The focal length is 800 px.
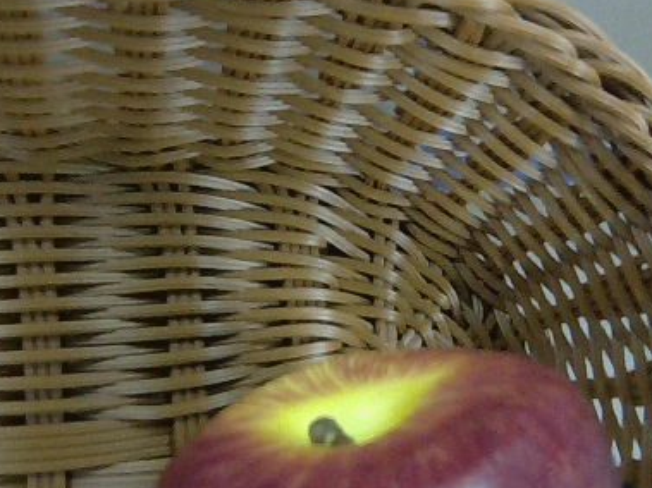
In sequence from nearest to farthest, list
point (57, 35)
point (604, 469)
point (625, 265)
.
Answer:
point (604, 469), point (57, 35), point (625, 265)

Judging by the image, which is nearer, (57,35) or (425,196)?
(57,35)

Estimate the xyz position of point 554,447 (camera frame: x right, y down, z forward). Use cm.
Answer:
(3.7, 3.3, 13.0)

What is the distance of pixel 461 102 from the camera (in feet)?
0.601

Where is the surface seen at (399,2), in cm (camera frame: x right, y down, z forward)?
(1.5, -5.0, 16.5)

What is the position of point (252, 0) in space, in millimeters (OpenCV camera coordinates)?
(-15, -50, 163)

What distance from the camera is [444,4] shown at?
163 millimetres

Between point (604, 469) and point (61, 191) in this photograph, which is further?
point (61, 191)

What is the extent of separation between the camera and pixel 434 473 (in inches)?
4.79

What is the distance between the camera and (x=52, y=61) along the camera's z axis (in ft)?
0.558

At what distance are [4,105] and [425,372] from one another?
10.9 centimetres

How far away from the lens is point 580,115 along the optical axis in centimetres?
17.4

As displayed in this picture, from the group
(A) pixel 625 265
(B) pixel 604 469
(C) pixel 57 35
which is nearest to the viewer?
(B) pixel 604 469

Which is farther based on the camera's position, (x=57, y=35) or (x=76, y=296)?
(x=76, y=296)

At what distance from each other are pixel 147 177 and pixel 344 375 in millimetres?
79

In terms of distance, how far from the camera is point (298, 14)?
16.6 cm

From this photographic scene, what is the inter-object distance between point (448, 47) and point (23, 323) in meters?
0.116

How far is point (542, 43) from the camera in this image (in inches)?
6.52

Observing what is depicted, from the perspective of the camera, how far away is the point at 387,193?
0.695ft

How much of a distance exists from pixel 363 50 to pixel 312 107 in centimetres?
2.0

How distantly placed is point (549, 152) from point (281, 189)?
68 mm

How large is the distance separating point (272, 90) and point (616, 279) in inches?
3.70

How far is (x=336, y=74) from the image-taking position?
18.1 centimetres
